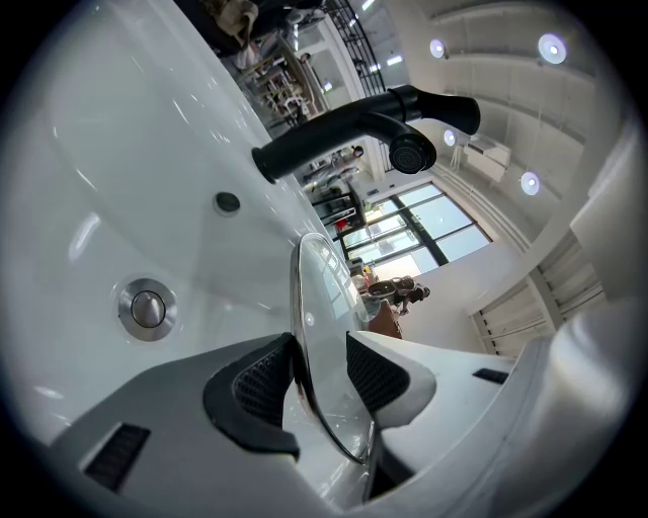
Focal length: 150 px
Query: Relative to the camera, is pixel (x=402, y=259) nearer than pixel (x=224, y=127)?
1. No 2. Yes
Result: 1. No
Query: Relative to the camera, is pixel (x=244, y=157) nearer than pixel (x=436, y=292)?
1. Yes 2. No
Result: 1. Yes
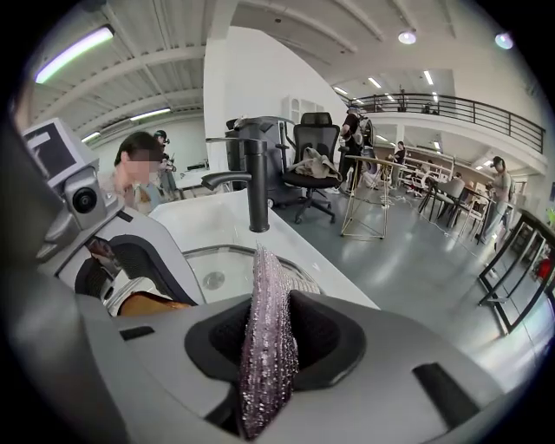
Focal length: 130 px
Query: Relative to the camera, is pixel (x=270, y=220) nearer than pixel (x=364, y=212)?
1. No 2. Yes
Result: 2. Yes
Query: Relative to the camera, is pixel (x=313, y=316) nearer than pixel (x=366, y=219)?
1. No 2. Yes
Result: 2. Yes
